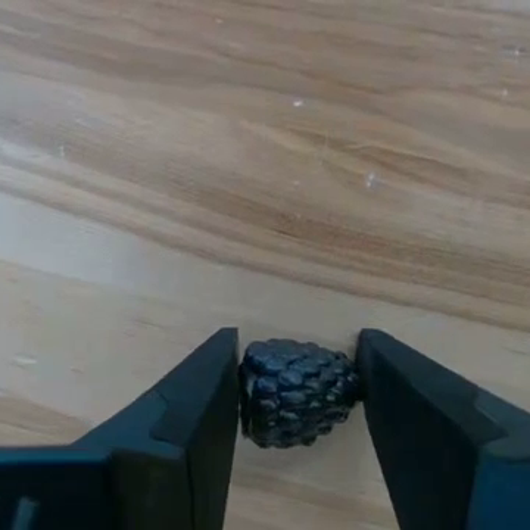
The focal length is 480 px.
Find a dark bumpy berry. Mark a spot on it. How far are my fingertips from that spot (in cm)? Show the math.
Where the fingertips would meet: pixel (305, 349), depth ≈ 10.9 cm
Dark bumpy berry: pixel (295, 395), depth ≈ 9.6 cm
Ahead = object depth − fingertip depth = 9.6 − 10.9 = -1.3 cm
Right of the fingertips ≈ -0.3 cm
Down from the fingertips ≈ 0.7 cm
Distance = √(ahead² + right² + down²) = √((-1.3)² + (-0.3)² + 0.7²) = 1.5 cm
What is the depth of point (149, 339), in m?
0.12
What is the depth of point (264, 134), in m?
0.11
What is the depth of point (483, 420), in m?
0.07
